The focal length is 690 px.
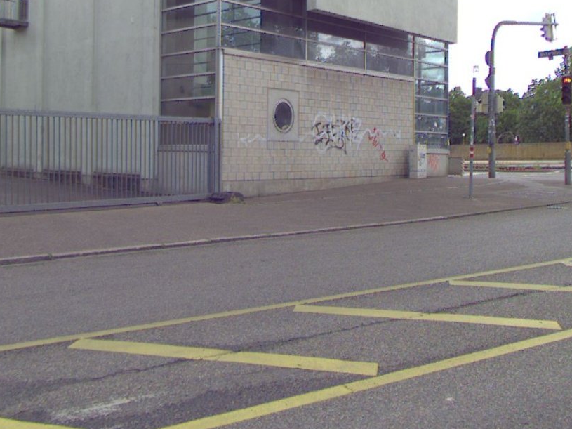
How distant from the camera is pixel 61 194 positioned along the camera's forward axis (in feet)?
53.9

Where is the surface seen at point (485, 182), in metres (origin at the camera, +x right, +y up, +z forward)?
(5.60, 0.90, 20.24)

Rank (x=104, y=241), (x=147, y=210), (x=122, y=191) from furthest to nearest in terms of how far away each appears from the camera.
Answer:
(x=122, y=191) > (x=147, y=210) > (x=104, y=241)

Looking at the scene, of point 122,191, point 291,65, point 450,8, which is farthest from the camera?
point 450,8

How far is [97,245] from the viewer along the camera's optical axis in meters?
9.76

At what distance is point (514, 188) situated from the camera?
1901 cm

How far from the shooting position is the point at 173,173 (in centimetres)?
1831

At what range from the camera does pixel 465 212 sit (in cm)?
1441

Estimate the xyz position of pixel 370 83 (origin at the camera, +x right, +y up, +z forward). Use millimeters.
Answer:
(2755, 4092, 22597)

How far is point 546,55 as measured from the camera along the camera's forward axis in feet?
70.2

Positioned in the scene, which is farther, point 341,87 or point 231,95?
point 341,87

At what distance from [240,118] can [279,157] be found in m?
1.94

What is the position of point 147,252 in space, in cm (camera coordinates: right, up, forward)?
(-188, -50, 930)

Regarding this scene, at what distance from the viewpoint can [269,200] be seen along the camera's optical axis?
15.9 metres

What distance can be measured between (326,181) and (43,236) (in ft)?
37.8

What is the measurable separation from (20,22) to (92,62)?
488 cm

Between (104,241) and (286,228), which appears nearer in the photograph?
(104,241)

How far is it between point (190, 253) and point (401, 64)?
55.4 ft

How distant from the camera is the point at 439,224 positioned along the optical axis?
12.3 meters

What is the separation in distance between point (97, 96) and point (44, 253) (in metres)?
11.9

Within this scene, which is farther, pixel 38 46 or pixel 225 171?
pixel 38 46

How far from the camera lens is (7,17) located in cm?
2246

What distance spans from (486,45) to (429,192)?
37.0 feet
